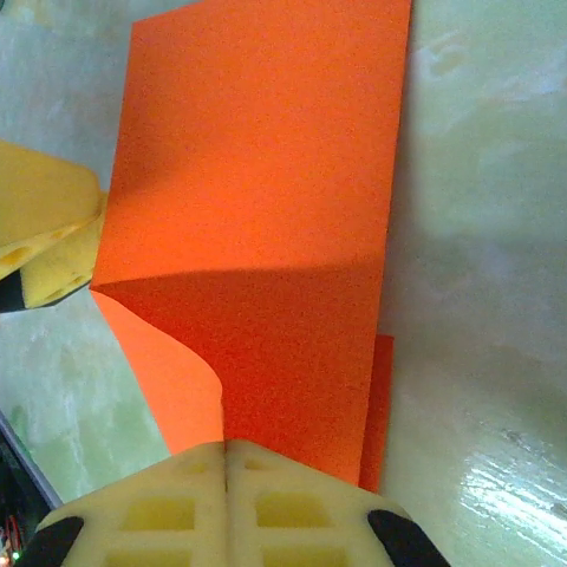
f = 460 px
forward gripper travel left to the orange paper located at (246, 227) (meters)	0.059
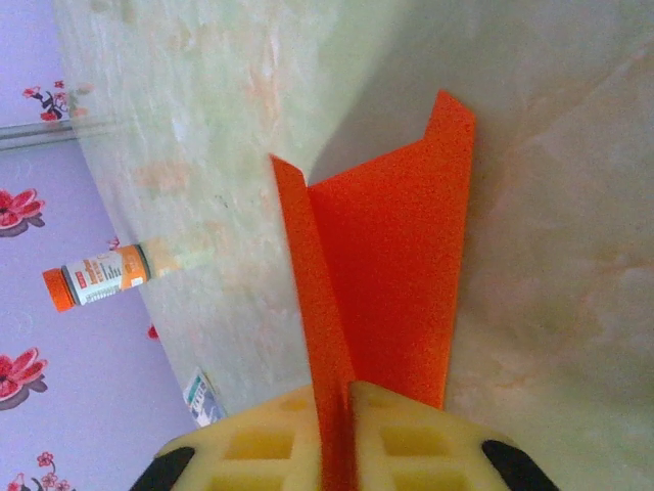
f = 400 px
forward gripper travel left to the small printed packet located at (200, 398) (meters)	0.265
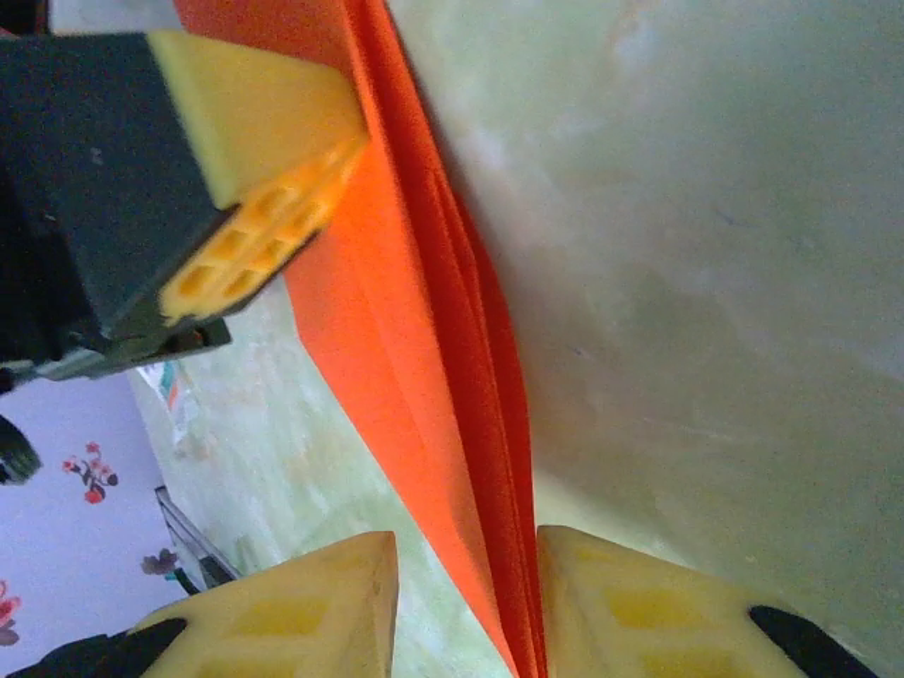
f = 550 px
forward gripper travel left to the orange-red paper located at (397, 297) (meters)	0.043
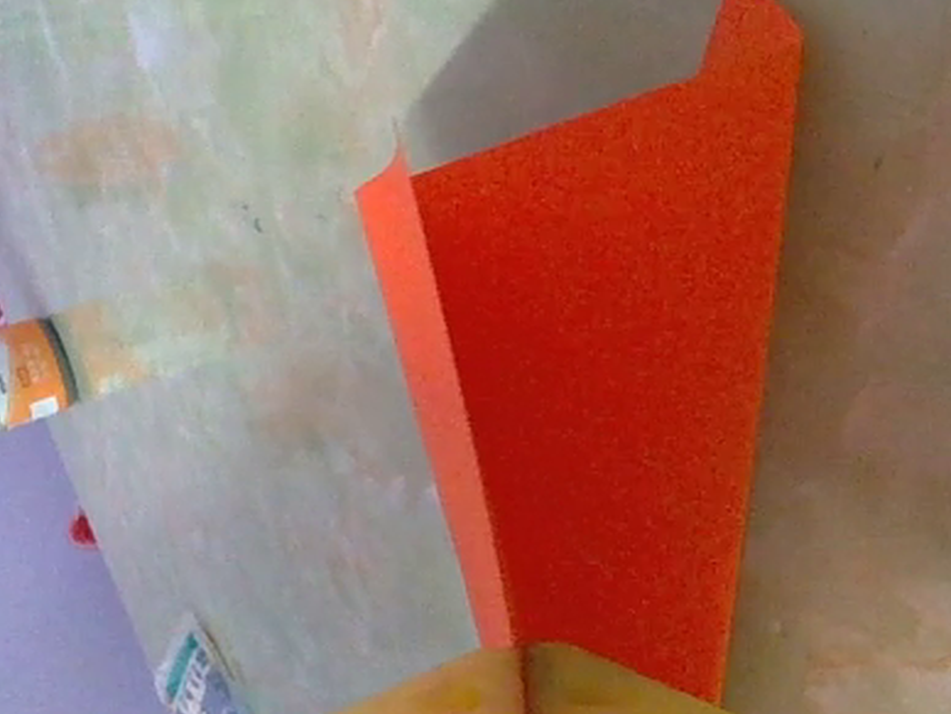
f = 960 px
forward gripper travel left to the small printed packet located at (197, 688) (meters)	0.264
